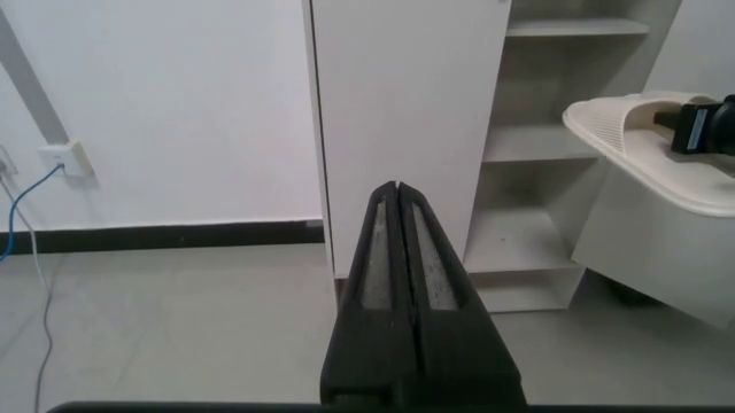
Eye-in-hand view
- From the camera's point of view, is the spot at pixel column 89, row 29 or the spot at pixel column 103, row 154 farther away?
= spot at pixel column 103, row 154
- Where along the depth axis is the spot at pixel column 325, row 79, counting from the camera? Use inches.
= 19
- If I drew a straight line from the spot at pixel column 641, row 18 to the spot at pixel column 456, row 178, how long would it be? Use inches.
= 14
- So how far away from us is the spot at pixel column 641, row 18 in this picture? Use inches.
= 21
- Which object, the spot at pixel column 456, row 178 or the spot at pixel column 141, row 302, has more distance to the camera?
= spot at pixel column 141, row 302
